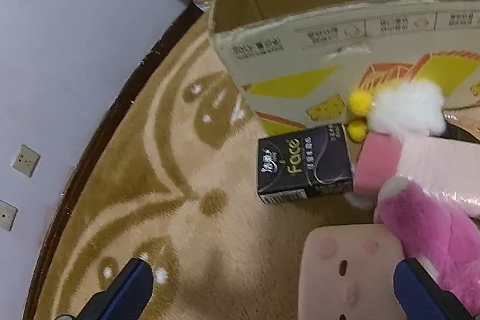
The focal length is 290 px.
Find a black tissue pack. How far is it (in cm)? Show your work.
Position in the image: (304, 165)
Opposite edges: (256, 170), (349, 157)
Apparent size = √((349 − 256)² + (170 − 157)²) = 94 px
Physical size ≈ 6.4 cm
Distance from the camera = focal length × physical size / apparent size = 290 × 6.4 / 94 = 19.7 cm
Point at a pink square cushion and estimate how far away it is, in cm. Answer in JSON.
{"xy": [348, 295], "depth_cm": 12.0}
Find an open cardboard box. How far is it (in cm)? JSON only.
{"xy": [375, 29], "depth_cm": 12.9}
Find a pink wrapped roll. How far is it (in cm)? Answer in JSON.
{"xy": [462, 172], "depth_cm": 14.0}
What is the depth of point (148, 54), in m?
1.05
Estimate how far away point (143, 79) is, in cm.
105.9
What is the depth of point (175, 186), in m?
0.26
